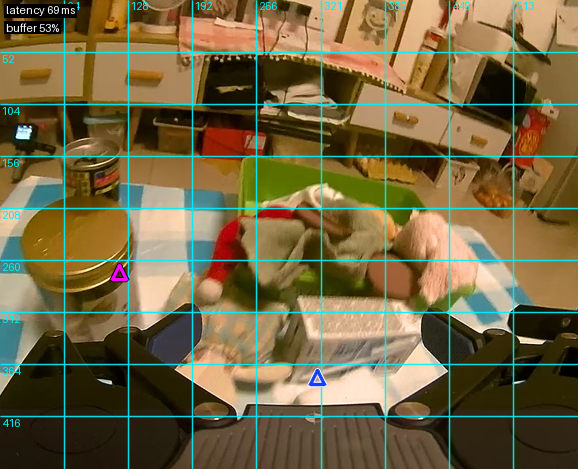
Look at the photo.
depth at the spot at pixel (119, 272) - 195 mm
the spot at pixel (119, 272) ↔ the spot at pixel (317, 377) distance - 171 mm
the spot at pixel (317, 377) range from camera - 260 mm
